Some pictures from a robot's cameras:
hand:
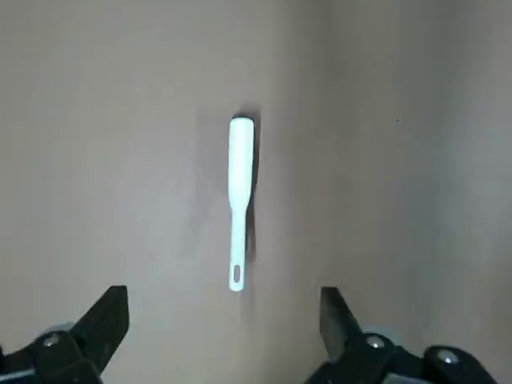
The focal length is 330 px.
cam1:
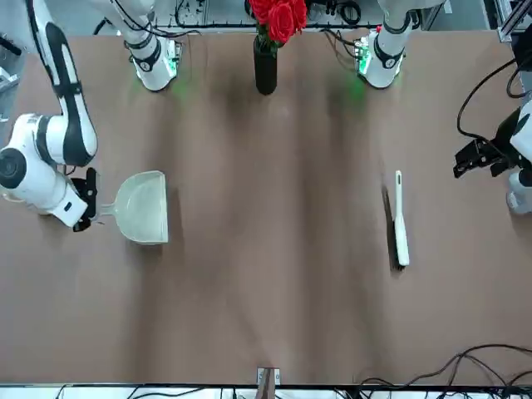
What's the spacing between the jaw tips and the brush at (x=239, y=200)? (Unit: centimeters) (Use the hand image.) approximately 38.5 cm
